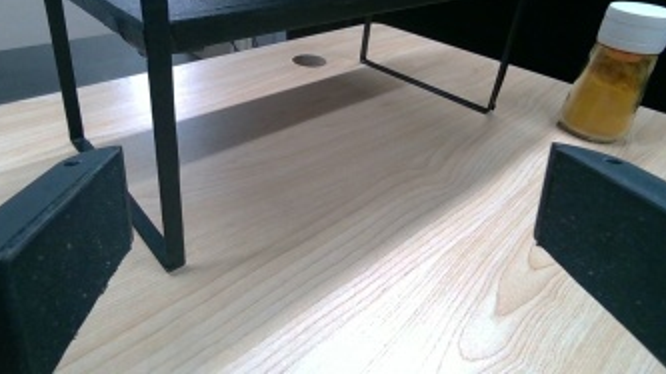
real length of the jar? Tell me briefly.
It measures roughly 0.168 m.

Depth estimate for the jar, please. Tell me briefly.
Approximately 0.503 m.

